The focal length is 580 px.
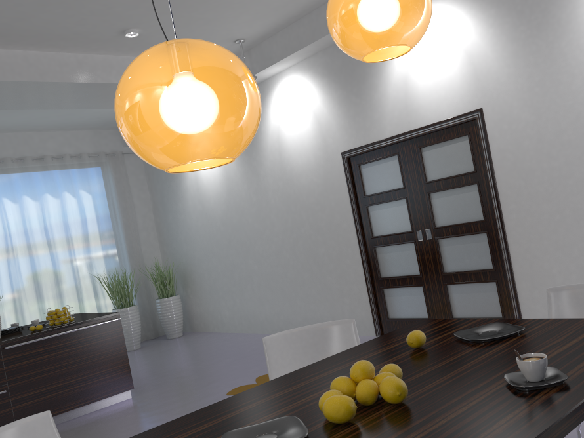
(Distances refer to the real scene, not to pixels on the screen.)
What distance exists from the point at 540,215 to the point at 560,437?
150 inches

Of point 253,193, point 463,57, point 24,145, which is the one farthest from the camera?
point 24,145

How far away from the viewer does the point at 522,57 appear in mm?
4740

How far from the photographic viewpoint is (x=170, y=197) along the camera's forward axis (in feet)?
30.8

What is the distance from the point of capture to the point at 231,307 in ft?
27.8

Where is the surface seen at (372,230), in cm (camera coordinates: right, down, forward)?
(87, 12, 626)

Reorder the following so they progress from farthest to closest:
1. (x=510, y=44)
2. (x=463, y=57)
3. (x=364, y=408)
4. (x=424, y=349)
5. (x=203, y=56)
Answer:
(x=463, y=57) → (x=510, y=44) → (x=424, y=349) → (x=364, y=408) → (x=203, y=56)

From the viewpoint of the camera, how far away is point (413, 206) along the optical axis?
579 cm

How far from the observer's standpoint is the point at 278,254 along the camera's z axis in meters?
7.48

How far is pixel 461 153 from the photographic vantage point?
17.5 feet

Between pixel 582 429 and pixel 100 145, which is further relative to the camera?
pixel 100 145

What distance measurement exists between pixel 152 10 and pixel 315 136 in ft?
7.42

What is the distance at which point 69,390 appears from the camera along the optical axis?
5.30 metres

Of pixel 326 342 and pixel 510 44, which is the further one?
pixel 510 44

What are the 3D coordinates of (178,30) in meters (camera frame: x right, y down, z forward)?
(-1.13, -1.89, 5.88)

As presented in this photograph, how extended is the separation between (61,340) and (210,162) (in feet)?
14.4

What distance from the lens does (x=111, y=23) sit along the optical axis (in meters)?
5.40

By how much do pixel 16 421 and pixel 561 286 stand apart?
8.24 ft

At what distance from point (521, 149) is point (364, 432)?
395 cm

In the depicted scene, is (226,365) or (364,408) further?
(226,365)

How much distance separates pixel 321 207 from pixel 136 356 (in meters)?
3.51

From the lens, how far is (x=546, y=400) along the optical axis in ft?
4.75

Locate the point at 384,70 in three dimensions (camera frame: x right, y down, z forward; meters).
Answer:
(0.93, -1.48, 5.81)
